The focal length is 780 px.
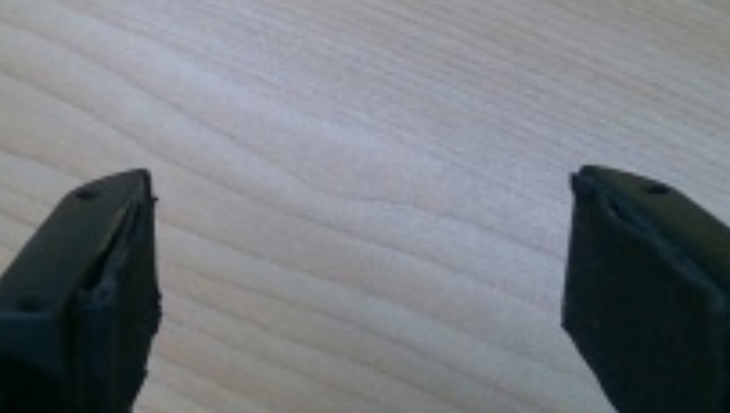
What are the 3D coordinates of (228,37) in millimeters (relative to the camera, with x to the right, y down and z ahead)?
(-36, -44, 198)

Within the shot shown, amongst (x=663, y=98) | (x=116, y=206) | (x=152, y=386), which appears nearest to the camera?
(x=116, y=206)

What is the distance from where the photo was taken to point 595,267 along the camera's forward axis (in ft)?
0.315

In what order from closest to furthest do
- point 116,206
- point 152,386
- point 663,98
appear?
point 116,206 → point 152,386 → point 663,98

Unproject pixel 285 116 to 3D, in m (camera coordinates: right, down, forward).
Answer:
(-0.020, -0.022, 0.189)

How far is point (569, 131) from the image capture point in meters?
0.185

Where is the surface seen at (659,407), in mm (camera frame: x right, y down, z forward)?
(30, 21, 84)

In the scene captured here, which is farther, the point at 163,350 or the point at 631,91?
the point at 631,91

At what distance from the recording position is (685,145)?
183 millimetres

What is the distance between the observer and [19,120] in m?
0.191

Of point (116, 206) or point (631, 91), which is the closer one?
point (116, 206)

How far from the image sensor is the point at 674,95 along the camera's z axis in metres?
0.187

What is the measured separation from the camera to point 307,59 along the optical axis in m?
0.195

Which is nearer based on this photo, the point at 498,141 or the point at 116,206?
the point at 116,206

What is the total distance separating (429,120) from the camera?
0.187m

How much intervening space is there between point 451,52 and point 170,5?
0.246 ft

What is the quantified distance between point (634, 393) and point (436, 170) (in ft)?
0.325

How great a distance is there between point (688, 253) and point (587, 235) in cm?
1.9

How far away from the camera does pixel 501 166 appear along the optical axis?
0.597ft

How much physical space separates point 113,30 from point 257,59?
0.041m

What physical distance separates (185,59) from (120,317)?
131mm

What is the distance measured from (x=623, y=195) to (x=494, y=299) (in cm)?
8.2

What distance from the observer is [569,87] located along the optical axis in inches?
7.45
